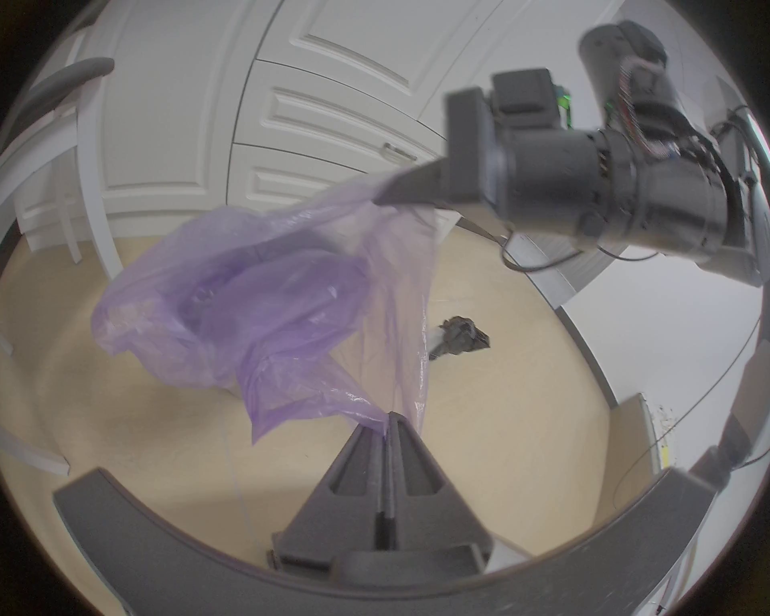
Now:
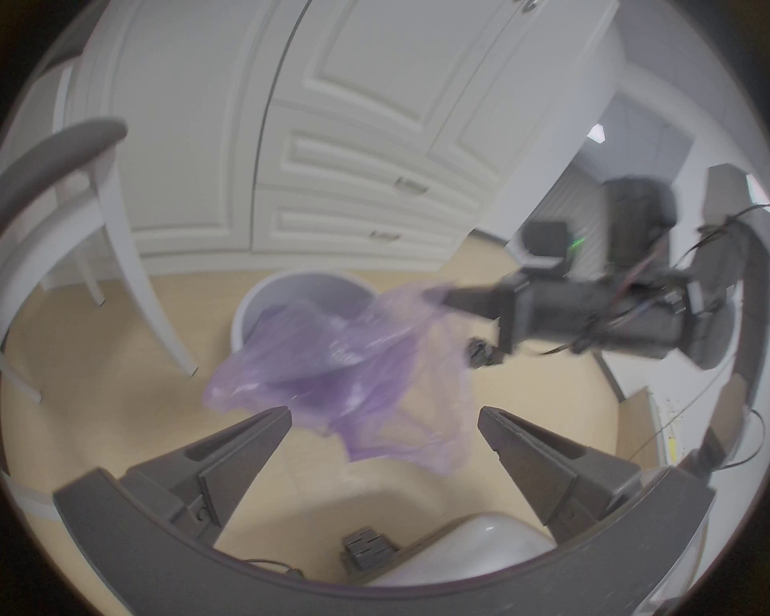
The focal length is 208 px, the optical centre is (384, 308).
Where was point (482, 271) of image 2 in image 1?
[475, 265]
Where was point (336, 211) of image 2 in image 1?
[316, 175]
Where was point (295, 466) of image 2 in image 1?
[235, 443]
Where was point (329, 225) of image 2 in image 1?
[308, 191]
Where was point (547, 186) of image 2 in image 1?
hidden
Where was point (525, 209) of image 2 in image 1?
hidden
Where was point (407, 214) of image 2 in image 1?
hidden
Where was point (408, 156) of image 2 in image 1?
[395, 122]
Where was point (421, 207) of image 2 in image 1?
hidden
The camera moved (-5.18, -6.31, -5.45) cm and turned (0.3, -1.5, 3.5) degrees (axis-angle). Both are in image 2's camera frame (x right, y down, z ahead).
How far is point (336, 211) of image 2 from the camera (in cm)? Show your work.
In image 1: (316, 175)
Lens distortion: too large to triangulate
Depth by eye ≈ 51.5 cm
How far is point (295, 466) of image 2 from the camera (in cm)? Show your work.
In image 1: (235, 443)
Lens distortion: too large to triangulate
Depth by eye ≈ 30.7 cm
